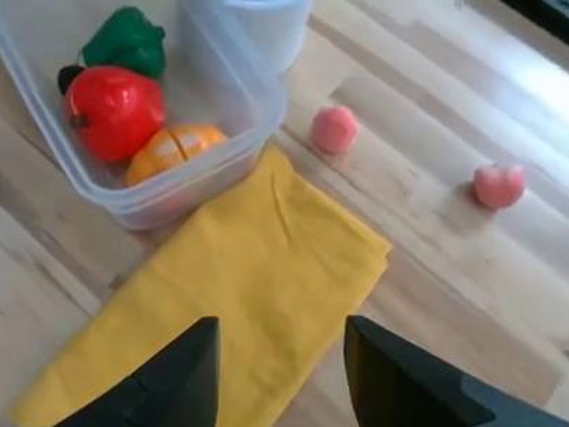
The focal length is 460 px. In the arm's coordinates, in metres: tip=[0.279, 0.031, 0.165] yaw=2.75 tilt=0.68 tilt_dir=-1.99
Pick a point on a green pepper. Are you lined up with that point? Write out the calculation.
Green pepper: at (126, 43)
Where the gripper would land, going straight down: (256, 379)
Error right in the picture ≈ -0.086 m
Error up in the picture ≈ 0.213 m
Picture right, in the arm's axes = (cos(yaw), sin(yaw)) = (cos(2.75), sin(2.75)) = (-0.924, 0.382)
Picture up, in the arm's axes = (-sin(yaw), cos(yaw)) = (-0.382, -0.924)
Move = error right * picture right + error up * picture up = -0.086 * (-0.924, 0.382) + 0.213 * (-0.382, -0.924) = (-0.002, -0.230) m
New position = tip + move = (0.279, 0.031) + (-0.002, -0.230) = (0.277, -0.199) m
Distance to move = sqrt((-0.002)^2 + (-0.230)^2) = 0.230 m
Lined up (within 0.02 m)? 0.230 >= 0.02, so no
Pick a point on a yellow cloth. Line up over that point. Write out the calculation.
Yellow cloth: at (271, 263)
Where the gripper would land, going straight down: (256, 379)
Error right in the picture ≈ 0.010 m
Error up in the picture ≈ 0.072 m
Picture right, in the arm's axes = (cos(yaw), sin(yaw)) = (cos(2.75), sin(2.75)) = (-0.924, 0.382)
Picture up, in the arm's axes = (-sin(yaw), cos(yaw)) = (-0.382, -0.924)
Move = error right * picture right + error up * picture up = 0.010 * (-0.924, 0.382) + 0.072 * (-0.382, -0.924) = (-0.037, -0.063) m
New position = tip + move = (0.279, 0.031) + (-0.037, -0.063) = (0.242, -0.032) m
Distance to move = sqrt((-0.037)^2 + (-0.063)^2) = 0.073 m
Lined up to begin with (within 0.02 m)? 0.073 >= 0.02, so no
